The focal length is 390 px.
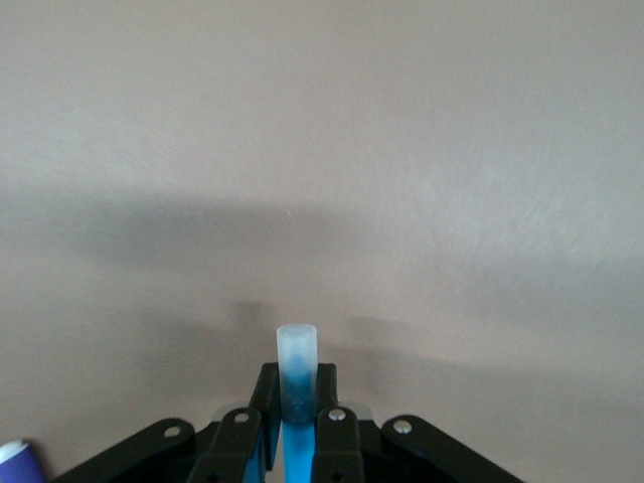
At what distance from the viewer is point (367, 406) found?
8.12 inches

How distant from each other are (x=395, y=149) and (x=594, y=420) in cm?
17.4

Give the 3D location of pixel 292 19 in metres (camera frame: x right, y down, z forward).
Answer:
(-0.016, -0.113, 0.196)

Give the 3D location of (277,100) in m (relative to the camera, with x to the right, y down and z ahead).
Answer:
(-0.024, -0.073, 0.199)

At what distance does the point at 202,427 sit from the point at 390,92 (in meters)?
0.204

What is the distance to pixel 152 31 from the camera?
20.0cm

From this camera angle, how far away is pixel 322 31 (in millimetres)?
196

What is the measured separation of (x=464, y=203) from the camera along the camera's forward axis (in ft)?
0.649

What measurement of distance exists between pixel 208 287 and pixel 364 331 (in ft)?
0.281

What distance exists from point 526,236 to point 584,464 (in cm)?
12.4

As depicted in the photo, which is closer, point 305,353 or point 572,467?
point 305,353

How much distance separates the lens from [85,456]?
0.706ft

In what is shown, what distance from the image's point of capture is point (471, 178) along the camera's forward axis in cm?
19.7

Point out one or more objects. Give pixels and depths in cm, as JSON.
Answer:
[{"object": "blue marker", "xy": [298, 387], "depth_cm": 14.6}]

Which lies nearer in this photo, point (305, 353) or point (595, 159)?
point (305, 353)

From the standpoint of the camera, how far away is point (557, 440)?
0.202 meters

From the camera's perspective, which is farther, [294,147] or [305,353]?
[294,147]

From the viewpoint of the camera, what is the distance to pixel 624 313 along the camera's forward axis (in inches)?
7.76
